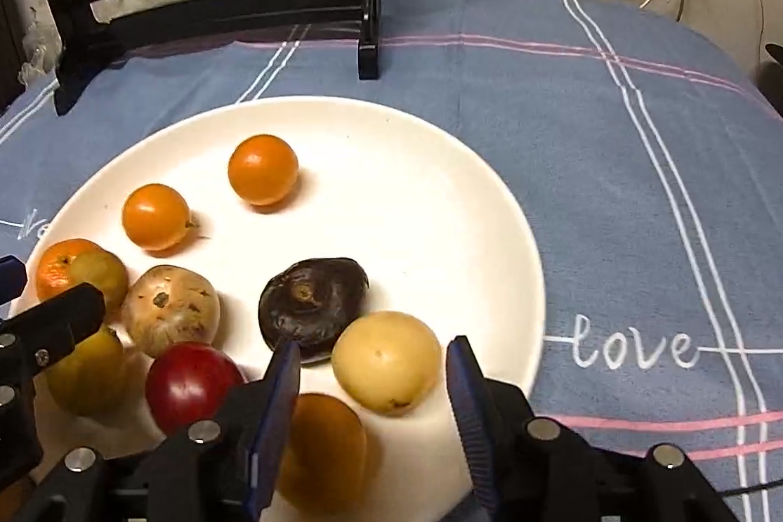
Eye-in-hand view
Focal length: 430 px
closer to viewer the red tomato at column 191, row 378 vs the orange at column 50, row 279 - the red tomato
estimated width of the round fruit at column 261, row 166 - 37 millimetres
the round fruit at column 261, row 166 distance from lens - 214 millimetres
